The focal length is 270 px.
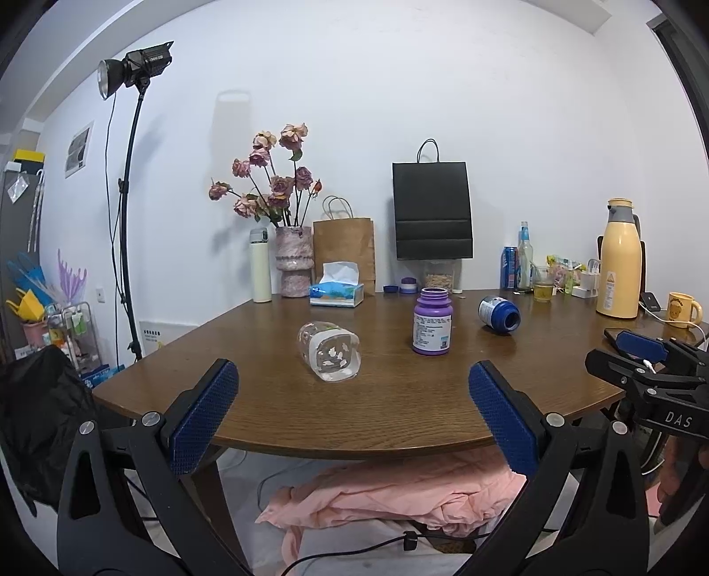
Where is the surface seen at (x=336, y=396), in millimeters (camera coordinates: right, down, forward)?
(-19, 134, 302)

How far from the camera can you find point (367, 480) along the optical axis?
26.6 cm

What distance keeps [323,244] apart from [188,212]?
2.104 feet

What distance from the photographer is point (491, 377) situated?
9.0 cm

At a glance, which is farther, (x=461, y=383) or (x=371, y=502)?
(x=461, y=383)

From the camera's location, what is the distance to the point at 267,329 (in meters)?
0.563

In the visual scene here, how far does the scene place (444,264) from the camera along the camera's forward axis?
912mm

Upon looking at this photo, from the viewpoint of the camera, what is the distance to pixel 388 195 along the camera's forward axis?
3.130ft

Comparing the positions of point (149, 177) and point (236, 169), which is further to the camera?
point (149, 177)

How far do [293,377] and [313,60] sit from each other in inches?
47.77

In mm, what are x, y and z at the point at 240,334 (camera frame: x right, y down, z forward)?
(-232, 107, 524)

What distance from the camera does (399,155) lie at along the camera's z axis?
929mm

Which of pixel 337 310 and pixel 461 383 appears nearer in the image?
pixel 461 383

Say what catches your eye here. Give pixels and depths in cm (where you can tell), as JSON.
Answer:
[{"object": "clear glass cup", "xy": [330, 351]}, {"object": "brown wooden table", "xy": [390, 412], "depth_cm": 26.5}, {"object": "purple bottle", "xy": [432, 321], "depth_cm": 39.7}, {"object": "blue bottle", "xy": [499, 312], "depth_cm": 46.6}]

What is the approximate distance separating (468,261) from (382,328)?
58.9 cm

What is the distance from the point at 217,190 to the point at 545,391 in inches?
39.23

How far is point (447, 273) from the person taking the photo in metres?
0.913

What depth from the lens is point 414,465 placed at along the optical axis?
10.83 inches
